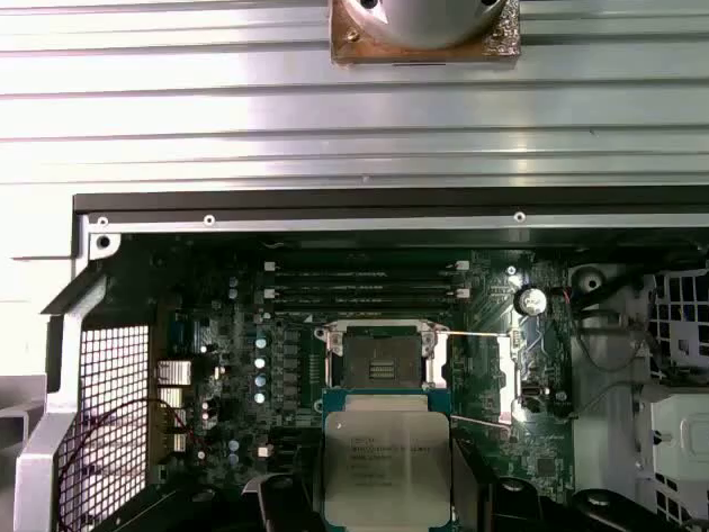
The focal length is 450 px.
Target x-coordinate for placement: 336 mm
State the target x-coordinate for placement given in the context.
336 mm

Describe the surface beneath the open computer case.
A ridged, silvery metal surface.

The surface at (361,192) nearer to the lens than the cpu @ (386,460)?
no

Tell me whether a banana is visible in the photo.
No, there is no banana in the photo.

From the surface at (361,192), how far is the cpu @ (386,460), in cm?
11.1

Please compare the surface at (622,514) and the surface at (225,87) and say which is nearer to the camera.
surface at (622,514)

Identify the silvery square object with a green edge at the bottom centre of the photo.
It is a computer processor (CPU).

